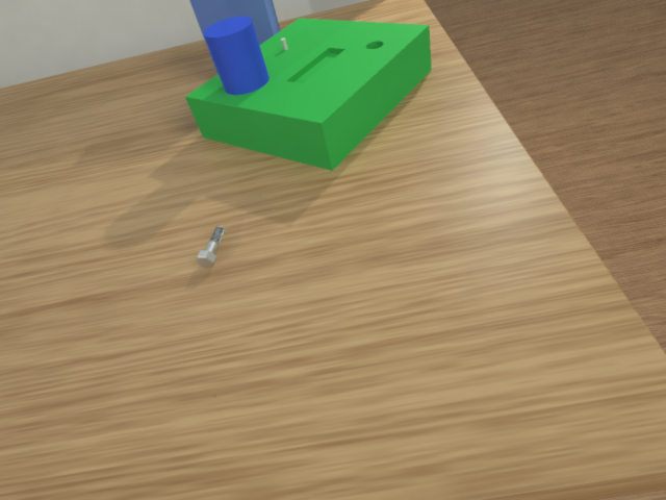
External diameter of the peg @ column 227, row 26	4.5 centimeters
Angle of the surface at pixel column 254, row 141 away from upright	0 deg
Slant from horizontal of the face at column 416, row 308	0 deg
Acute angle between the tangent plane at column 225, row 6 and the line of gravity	0 deg
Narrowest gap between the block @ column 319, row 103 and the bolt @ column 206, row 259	10.0 centimeters
